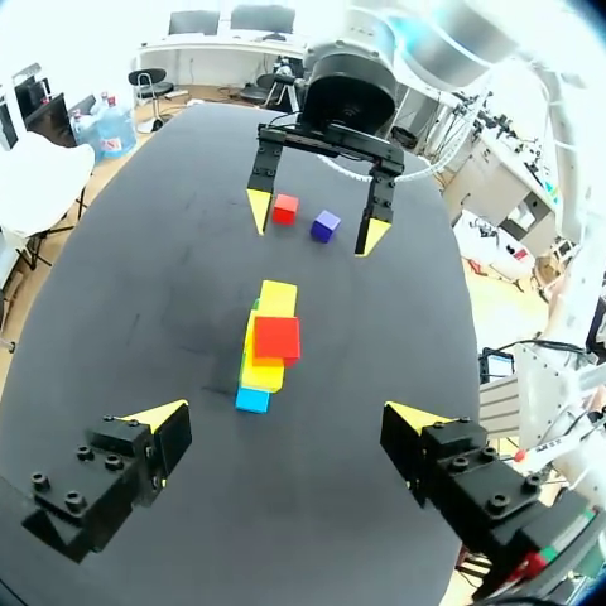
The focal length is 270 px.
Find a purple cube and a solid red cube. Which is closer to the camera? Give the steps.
Purple cube: pixel (325, 226), depth ≈ 35.8 cm
Solid red cube: pixel (277, 335), depth ≈ 18.5 cm
Compare the depths: 18.5 < 35.8
Answer: solid red cube
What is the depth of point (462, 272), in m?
0.425
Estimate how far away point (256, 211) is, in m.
0.211
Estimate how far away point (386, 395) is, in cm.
29.9
